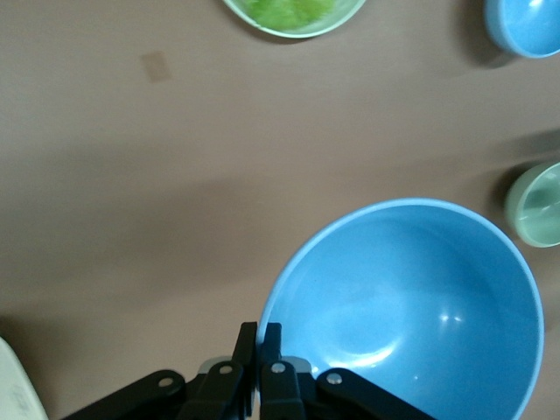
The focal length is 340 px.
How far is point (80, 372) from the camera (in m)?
0.487
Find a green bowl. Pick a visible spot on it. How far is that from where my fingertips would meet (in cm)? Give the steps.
Where the fingertips would meet: pixel (261, 342), depth ≈ 16.4 cm
Green bowl: pixel (538, 206), depth ≈ 52.6 cm
Ahead = object depth - fingertip depth = 52.6 - 16.4 = 36.2 cm
Right of the fingertips ≈ 41.1 cm
Down from the fingertips ≈ -7.4 cm
Distance = sqrt(ahead^2 + right^2 + down^2) = sqrt(36.2^2 + 41.1^2 + (-7.4)^2) = 55.3 cm
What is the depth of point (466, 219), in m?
0.152
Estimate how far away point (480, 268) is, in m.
0.173
